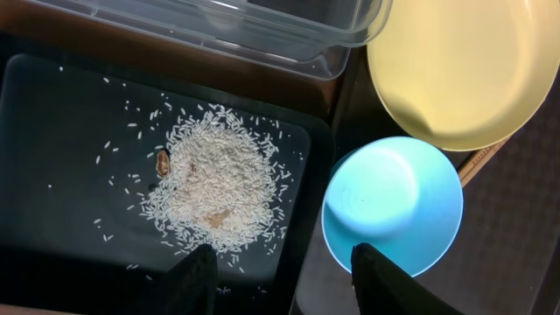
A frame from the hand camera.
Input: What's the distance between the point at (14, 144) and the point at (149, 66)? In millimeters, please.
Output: 123 mm
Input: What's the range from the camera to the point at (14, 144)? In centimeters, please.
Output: 22.4 cm
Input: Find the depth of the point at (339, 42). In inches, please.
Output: 6.1 in
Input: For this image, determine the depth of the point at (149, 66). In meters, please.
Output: 0.230 m
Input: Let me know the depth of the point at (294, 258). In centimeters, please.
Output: 25.6 cm
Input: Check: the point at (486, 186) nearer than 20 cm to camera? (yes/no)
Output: no
